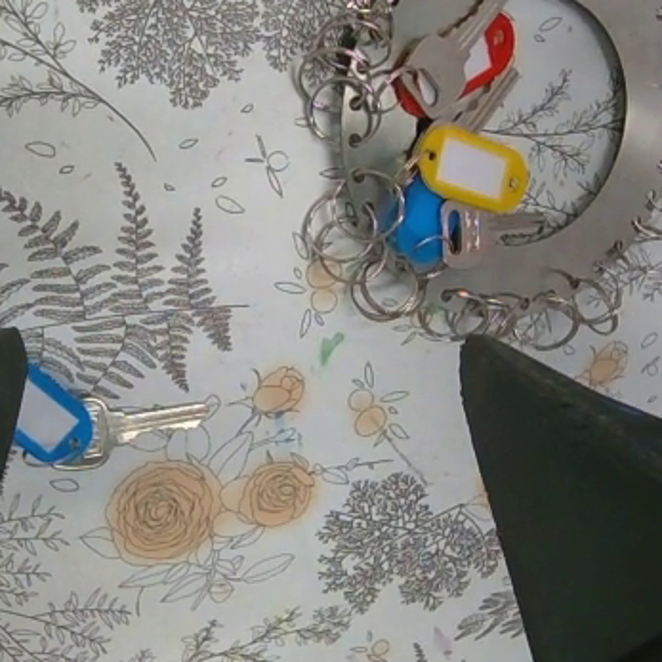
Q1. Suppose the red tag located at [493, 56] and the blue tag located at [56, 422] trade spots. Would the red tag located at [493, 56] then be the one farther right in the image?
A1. No

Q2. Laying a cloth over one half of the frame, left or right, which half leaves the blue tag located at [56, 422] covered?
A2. Left

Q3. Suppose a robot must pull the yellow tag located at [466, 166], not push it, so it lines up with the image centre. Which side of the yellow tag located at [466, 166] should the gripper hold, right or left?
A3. Left

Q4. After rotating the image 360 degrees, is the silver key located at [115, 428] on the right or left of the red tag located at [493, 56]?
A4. Left

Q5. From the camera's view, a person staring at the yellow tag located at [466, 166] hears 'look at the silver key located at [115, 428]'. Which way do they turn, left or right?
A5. Left

